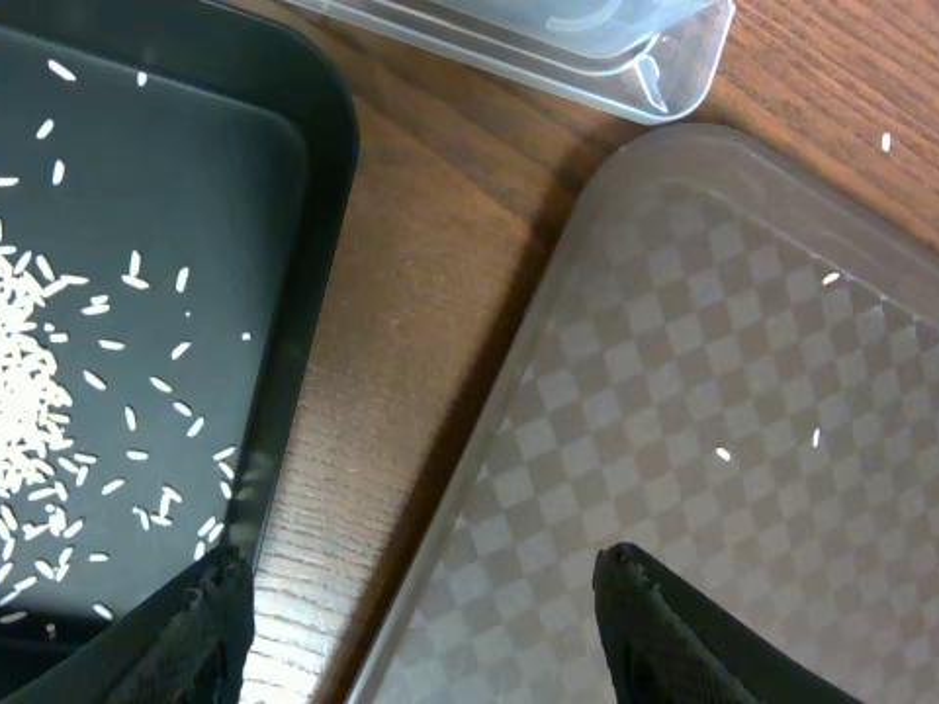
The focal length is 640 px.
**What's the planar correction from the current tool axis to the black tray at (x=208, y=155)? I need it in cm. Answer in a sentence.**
To face the black tray head-on, the hand should translate 5.9 centimeters left and 4.3 centimeters up.

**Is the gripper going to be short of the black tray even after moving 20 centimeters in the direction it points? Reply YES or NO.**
NO

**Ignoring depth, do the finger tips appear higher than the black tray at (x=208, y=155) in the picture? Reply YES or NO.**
NO.

